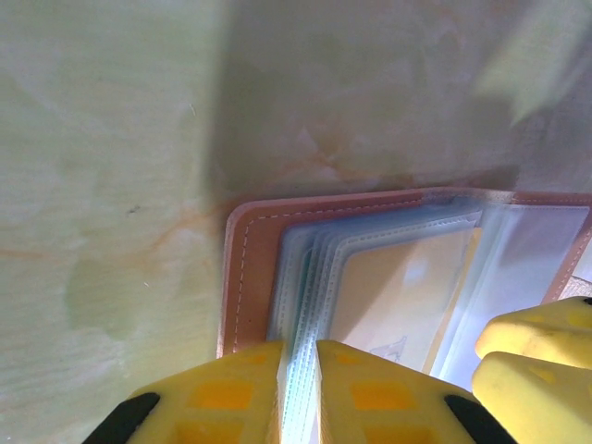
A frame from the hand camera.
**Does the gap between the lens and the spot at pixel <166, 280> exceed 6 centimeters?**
Yep

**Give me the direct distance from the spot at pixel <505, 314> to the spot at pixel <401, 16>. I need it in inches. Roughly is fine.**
4 inches

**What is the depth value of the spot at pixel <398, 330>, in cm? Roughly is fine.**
11 centimeters

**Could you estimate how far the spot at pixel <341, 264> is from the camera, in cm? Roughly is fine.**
8 centimeters

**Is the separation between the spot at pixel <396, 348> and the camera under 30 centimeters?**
Yep

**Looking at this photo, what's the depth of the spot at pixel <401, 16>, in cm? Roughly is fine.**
8 centimeters

